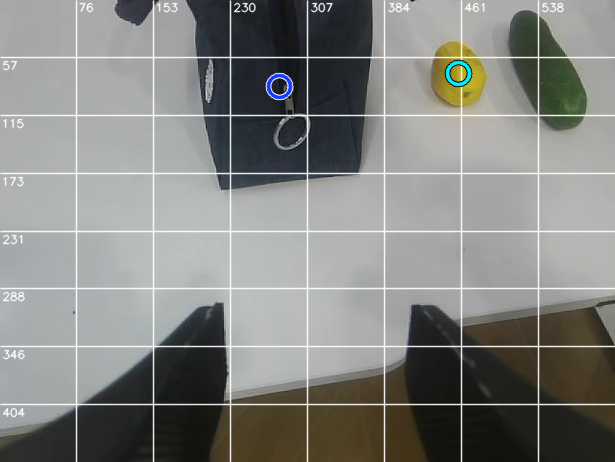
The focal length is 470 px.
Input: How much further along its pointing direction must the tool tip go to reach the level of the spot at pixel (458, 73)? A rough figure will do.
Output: Looks like 385 mm.
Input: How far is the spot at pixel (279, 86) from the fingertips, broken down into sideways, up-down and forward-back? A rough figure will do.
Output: 26 mm left, 35 mm up and 271 mm forward.
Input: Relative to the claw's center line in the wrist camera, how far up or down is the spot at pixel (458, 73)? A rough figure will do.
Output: 35 mm up in the tool frame.
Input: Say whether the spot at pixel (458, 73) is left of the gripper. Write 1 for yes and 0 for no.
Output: 0
